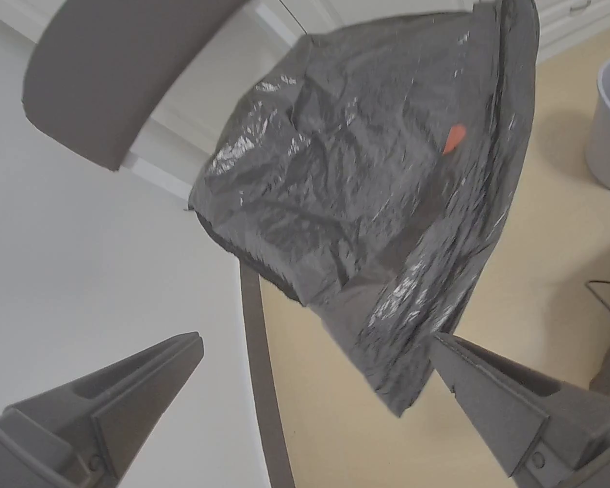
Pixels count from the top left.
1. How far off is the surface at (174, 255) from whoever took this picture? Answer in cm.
69.2 cm
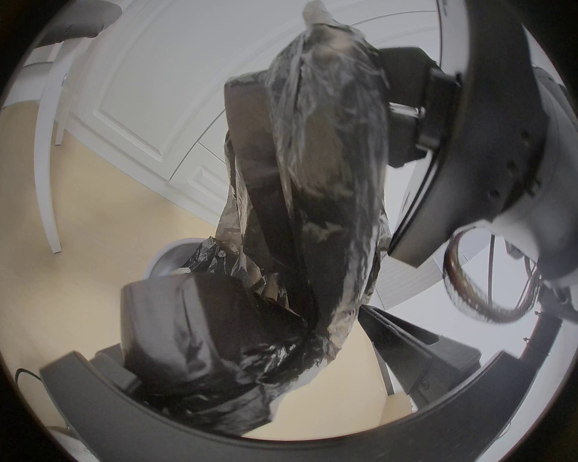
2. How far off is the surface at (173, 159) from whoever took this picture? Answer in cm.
38.2 cm
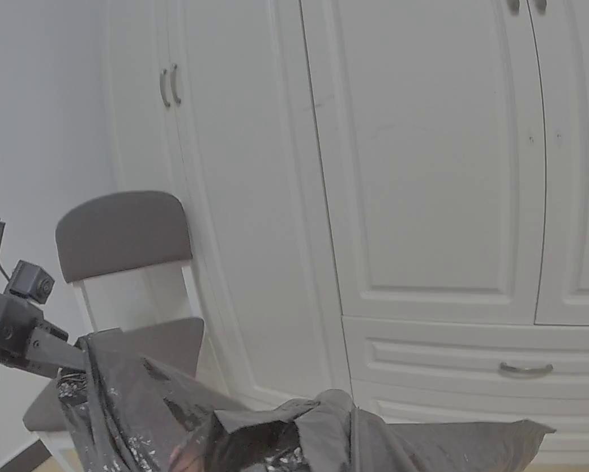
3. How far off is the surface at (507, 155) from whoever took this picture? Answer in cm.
39.1 cm
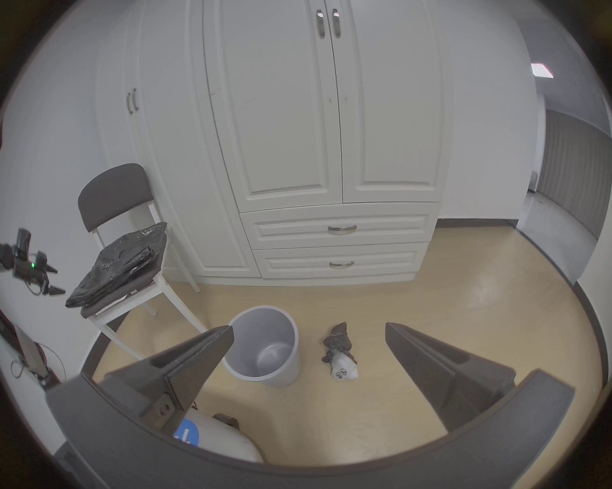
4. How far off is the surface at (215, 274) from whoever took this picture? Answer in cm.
86.5 cm
